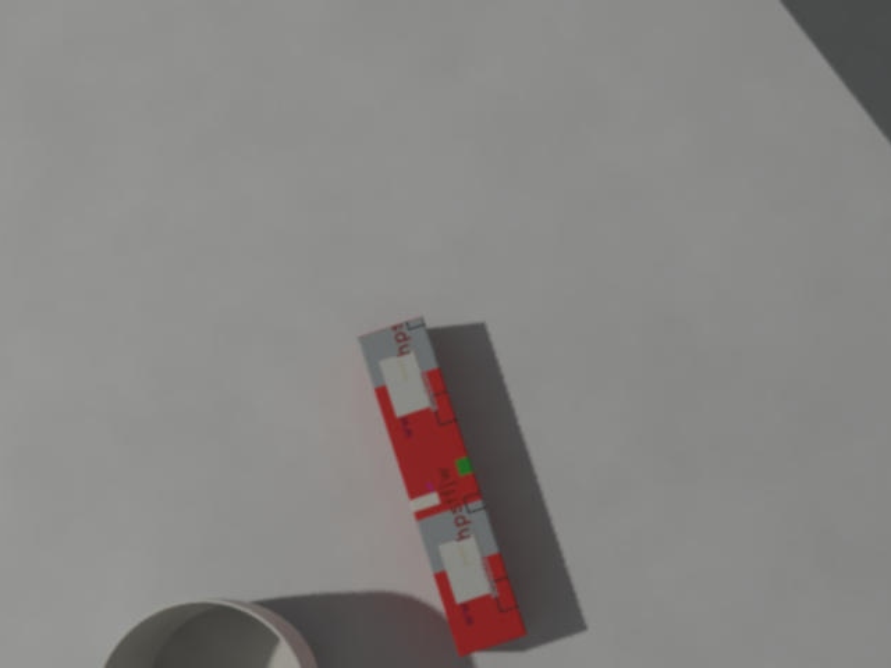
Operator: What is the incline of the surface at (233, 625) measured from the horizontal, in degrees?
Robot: 0 degrees
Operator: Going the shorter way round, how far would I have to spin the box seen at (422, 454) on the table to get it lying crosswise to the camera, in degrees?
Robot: 72 degrees
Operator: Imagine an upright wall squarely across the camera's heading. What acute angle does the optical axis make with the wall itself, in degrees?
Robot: 9 degrees
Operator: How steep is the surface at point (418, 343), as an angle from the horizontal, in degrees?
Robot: 0 degrees
